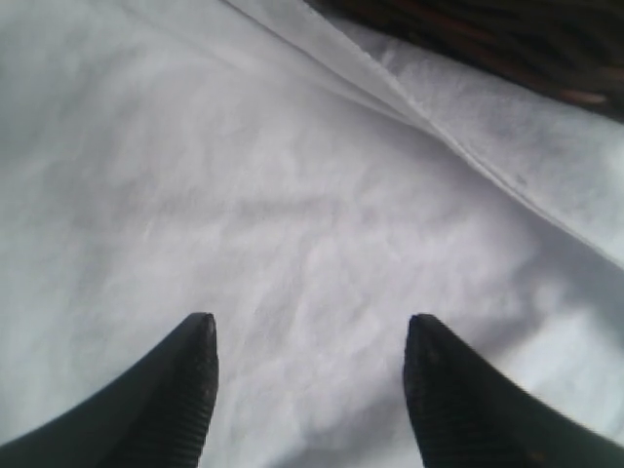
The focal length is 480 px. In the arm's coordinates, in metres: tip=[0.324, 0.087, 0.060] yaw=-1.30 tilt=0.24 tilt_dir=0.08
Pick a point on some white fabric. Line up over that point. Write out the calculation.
White fabric: pixel (191, 168)
Spot straight below the gripper: (297, 274)
Offset right in the image ~ -0.042 m
Offset up in the image ~ 0.041 m
Image right, in the arm's axes = (cos(yaw), sin(yaw)) = (cos(-1.30), sin(-1.30)) = (0.267, -0.964)
Image up, in the arm's axes = (-sin(yaw), cos(yaw)) = (0.964, 0.267)
Move = offset right * image right + offset up * image up = -0.042 * (0.267, -0.964) + 0.041 * (0.964, 0.267) = (0.028, 0.051) m
Goal = tip + move = (0.324, 0.087) + (0.028, 0.051) = (0.352, 0.138) m
Distance to move = sqrt(0.028**2 + 0.051**2) = 0.058 m
Lined up before moving (within 0.02 m)? 0.058 >= 0.02, so no
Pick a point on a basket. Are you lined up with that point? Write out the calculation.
Basket: pixel (558, 48)
Spot straight below the gripper: (297, 274)
Offset right in the image ~ 0.071 m
Offset up in the image ~ 0.079 m
Image right, in the arm's axes = (cos(yaw), sin(yaw)) = (cos(-1.30), sin(-1.30)) = (0.267, -0.964)
Image up, in the arm's axes = (-sin(yaw), cos(yaw)) = (0.964, 0.267)
Move = offset right * image right + offset up * image up = 0.071 * (0.267, -0.964) + 0.079 * (0.964, 0.267) = (0.095, -0.047) m
Goal = tip + move = (0.324, 0.087) + (0.095, -0.047) = (0.419, 0.040) m
Distance to move = sqrt(0.095**2 + (-0.047)**2) = 0.106 m
Lined up (within 0.02 m)? 0.106 >= 0.02, so no
